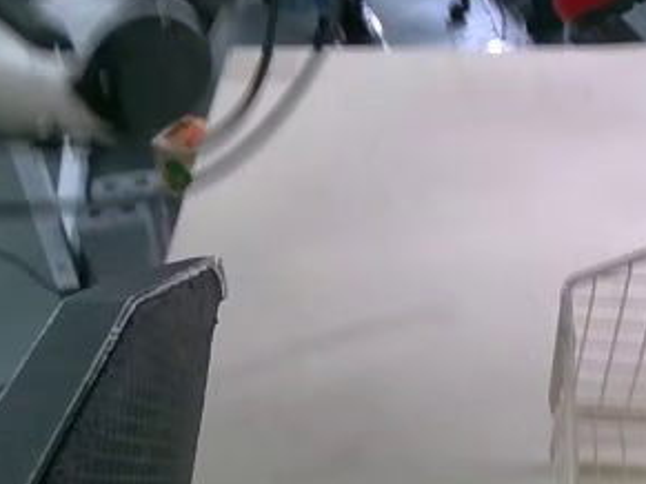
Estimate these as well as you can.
Estimate how far from the lens the surface at (x=558, y=376) is. Roughly is fine. 363 mm.
Give the 3D distance separating the surface at (x=644, y=429) and the surface at (x=92, y=360). Roughly is fine. 358 mm.
How far does the camera sit from the surface at (x=644, y=429)? Roughly is fine. 382 mm.
Say the depth of the surface at (x=92, y=360). Roughly is fine. 73 mm.
What distance separates the surface at (x=218, y=14) from the camera? Roughly is fine. 399 mm.
From this vantage point, how far off is the surface at (x=607, y=405)? Roughly is fine. 383 mm.
If I'm looking through this camera, how far away is the surface at (x=414, y=400)? Roughly is fine. 435 mm.
